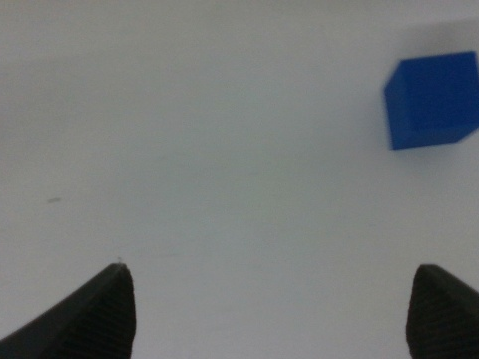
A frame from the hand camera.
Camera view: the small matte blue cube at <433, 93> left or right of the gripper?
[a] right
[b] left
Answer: [a]
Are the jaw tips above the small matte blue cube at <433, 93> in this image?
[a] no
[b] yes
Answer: [a]
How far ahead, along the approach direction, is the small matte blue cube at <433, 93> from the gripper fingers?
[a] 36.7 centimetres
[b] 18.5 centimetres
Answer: [b]
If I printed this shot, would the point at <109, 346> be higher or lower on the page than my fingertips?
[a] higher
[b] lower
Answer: [b]
